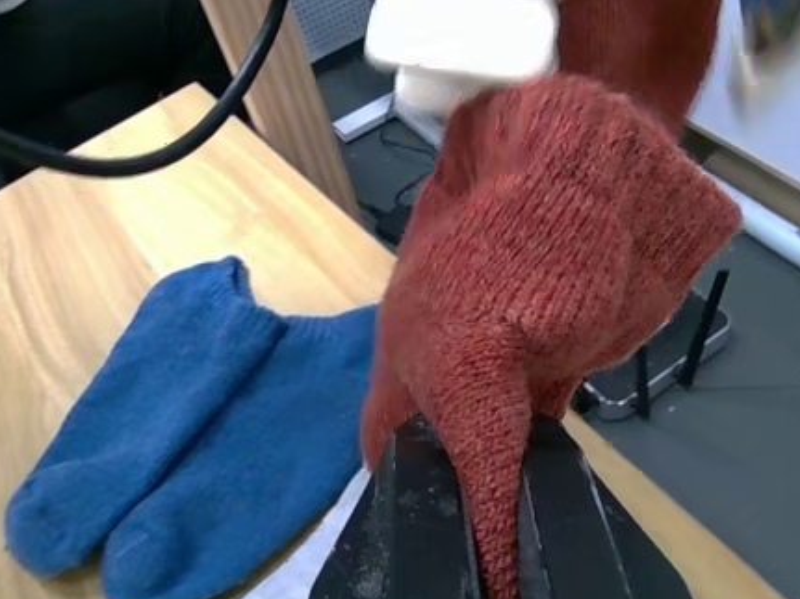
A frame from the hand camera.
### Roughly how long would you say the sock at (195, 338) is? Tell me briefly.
Around 6.5 inches long.

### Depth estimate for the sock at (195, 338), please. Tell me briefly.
About 14.2 inches.

